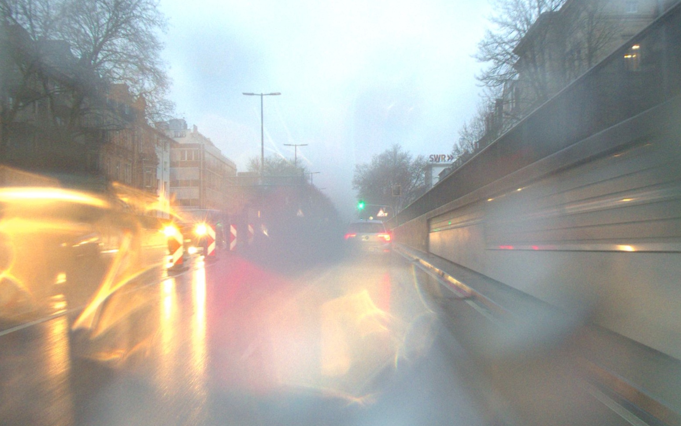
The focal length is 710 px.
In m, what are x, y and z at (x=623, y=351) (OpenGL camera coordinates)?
(3.07, -1.43, -7.59)

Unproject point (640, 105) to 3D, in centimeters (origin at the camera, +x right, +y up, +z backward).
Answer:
(346, 118, -807)

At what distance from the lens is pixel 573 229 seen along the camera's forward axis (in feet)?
32.2

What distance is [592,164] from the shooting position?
9.09 meters

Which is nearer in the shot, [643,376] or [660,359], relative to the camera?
[643,376]

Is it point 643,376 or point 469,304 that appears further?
point 469,304

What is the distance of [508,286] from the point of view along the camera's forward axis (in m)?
14.1

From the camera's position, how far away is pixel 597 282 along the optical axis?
8669mm

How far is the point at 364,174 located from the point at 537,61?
33.4 metres

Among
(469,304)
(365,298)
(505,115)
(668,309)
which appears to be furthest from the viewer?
(505,115)

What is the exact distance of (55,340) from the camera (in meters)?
10.2

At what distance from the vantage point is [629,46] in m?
8.17

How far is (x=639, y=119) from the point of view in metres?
7.18

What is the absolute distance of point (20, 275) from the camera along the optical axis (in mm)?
10188

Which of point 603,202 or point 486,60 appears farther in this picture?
point 486,60

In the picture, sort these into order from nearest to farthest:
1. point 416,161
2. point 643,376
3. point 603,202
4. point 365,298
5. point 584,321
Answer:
point 643,376 → point 603,202 → point 584,321 → point 365,298 → point 416,161

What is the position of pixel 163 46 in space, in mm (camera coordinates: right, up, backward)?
(-3775, 3393, -15329)

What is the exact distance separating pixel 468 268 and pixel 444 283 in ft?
7.66

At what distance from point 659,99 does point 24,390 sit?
8951mm

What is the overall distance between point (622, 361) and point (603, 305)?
1714 mm

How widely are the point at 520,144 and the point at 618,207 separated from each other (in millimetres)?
6009

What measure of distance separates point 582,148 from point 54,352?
7700 mm

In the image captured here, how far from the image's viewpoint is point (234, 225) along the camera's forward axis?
2927 centimetres
